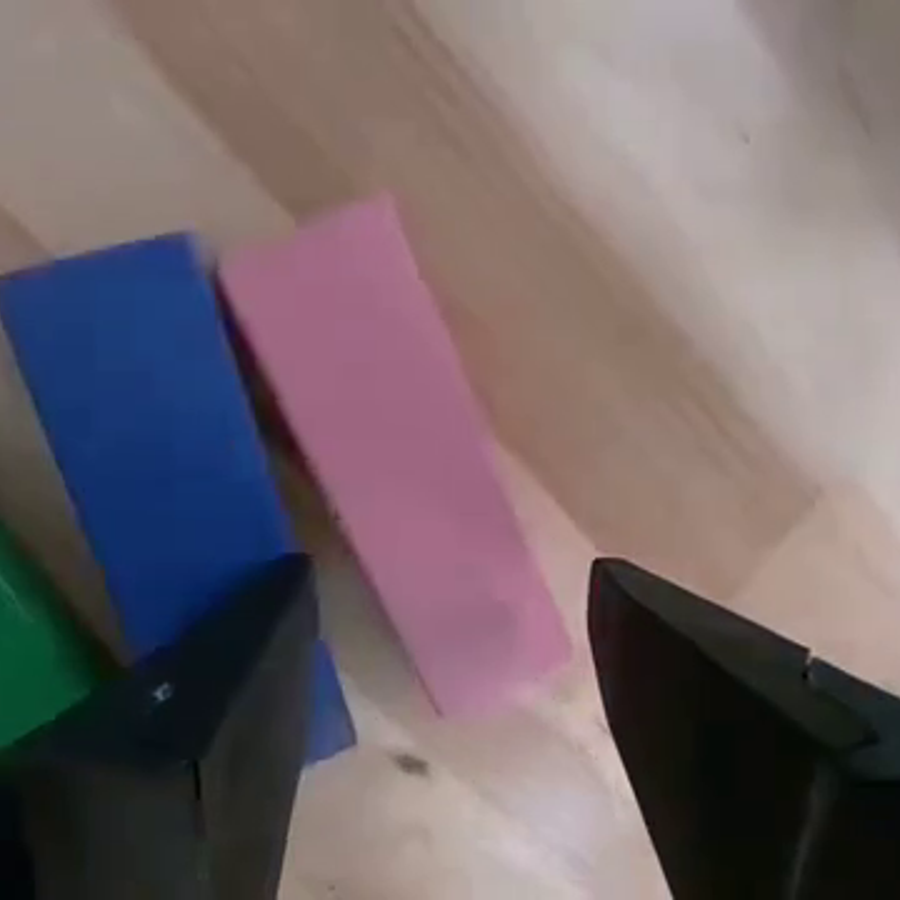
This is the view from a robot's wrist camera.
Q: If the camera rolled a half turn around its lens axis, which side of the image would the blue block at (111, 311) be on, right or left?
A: right
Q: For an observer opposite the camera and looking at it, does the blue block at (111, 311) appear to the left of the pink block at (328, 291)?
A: no
